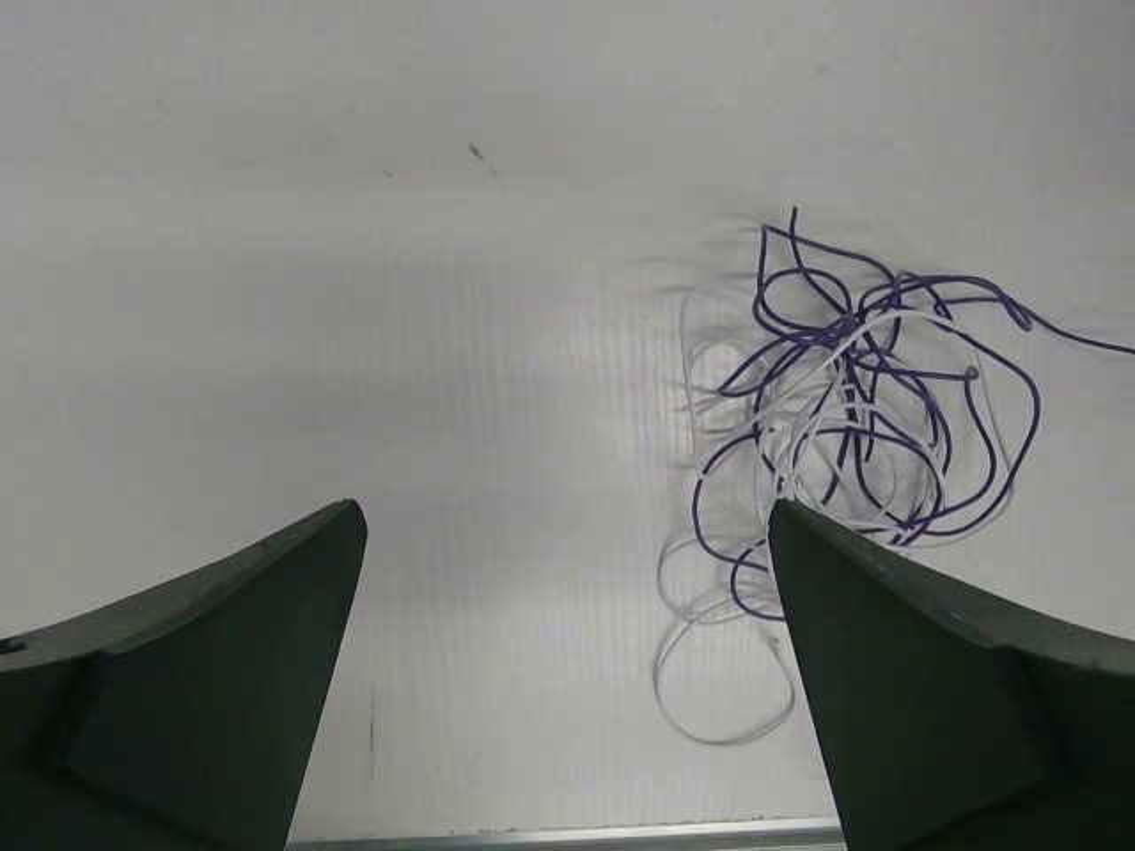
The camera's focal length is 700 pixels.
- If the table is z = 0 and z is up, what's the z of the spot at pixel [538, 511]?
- ~0.0 centimetres
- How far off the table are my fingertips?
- ~11.9 centimetres
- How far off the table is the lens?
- ~26.6 centimetres
